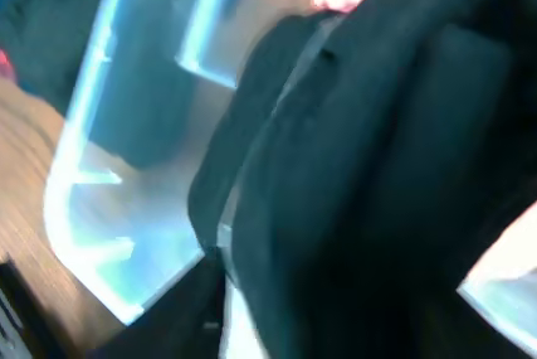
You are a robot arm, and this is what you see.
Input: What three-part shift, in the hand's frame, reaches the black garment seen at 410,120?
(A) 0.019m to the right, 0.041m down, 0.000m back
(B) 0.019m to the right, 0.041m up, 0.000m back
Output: B
